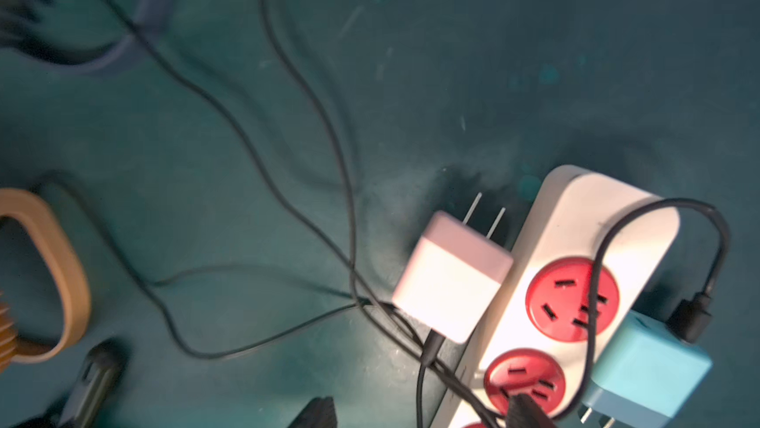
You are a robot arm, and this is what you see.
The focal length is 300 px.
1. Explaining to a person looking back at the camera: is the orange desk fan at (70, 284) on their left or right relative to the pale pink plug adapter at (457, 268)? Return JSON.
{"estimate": "right"}
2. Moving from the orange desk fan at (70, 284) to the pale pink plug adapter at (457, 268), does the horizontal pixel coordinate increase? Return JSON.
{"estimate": "yes"}
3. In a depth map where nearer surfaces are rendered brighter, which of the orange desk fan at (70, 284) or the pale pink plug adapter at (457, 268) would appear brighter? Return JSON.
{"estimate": "the pale pink plug adapter"}
